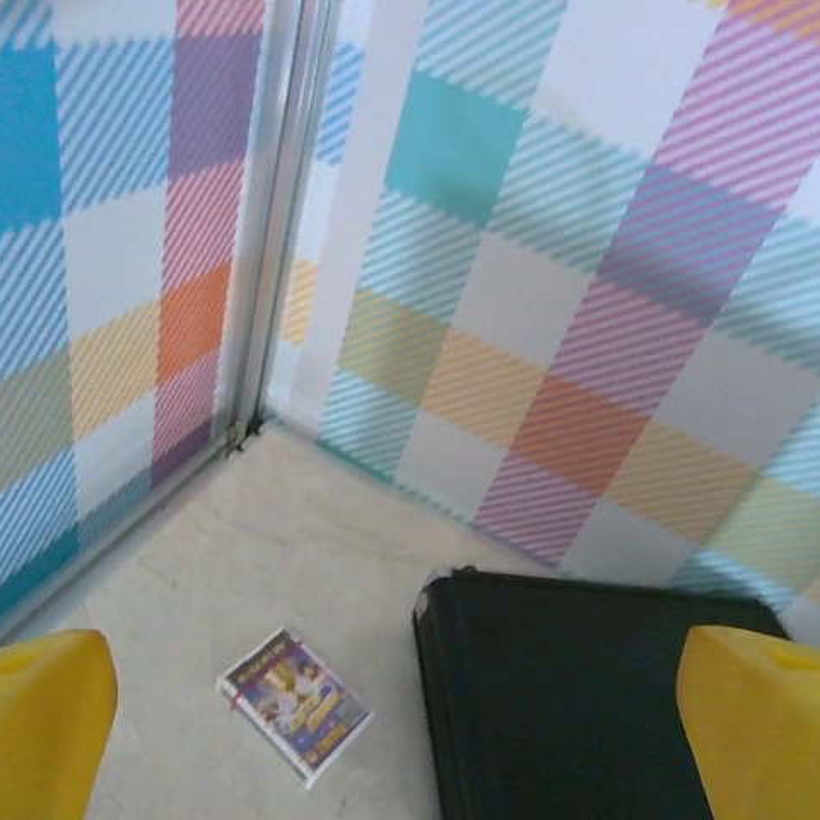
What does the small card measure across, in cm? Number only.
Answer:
5.9
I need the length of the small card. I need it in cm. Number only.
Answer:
8.6
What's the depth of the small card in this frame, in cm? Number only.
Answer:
43.0
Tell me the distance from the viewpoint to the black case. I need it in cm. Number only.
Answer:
42.6
